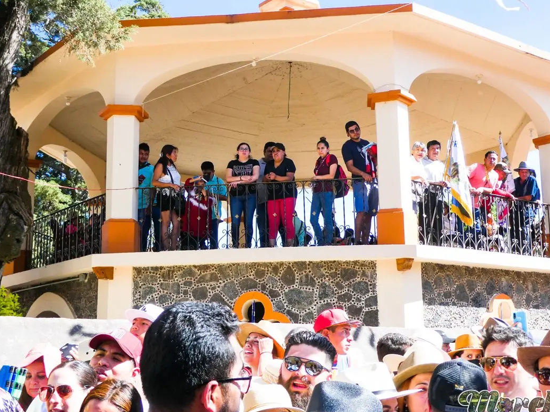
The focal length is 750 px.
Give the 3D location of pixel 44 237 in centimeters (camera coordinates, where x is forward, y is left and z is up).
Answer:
(1281, 393, -54)

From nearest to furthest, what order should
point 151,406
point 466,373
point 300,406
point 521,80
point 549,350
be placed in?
point 151,406
point 466,373
point 549,350
point 300,406
point 521,80

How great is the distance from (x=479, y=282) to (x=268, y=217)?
10.6 feet

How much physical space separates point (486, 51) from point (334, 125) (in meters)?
4.67

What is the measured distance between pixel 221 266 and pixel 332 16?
375 cm

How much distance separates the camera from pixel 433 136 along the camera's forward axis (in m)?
15.4

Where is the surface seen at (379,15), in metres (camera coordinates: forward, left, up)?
(10.10, -1.41, 2.57)

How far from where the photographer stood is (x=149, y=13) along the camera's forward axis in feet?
61.3

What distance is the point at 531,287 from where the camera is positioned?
1142 centimetres

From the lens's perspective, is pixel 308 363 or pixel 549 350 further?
pixel 308 363

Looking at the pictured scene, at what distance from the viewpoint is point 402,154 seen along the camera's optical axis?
33.5 ft

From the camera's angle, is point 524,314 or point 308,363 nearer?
point 308,363

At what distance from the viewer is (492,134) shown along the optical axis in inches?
590

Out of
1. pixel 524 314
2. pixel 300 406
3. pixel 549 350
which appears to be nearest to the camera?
pixel 549 350

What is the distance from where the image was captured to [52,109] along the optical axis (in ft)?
41.6

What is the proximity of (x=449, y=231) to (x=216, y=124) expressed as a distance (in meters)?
6.05

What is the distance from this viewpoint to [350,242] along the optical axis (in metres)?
10.5

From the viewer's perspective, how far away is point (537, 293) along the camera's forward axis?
1147 centimetres

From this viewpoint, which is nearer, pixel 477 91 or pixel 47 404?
pixel 47 404

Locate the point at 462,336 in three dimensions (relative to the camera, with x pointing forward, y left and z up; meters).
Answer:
(5.46, -1.36, -0.95)

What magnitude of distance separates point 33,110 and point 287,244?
5326 mm

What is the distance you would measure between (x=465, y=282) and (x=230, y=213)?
3.49m

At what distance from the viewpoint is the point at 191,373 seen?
199 cm
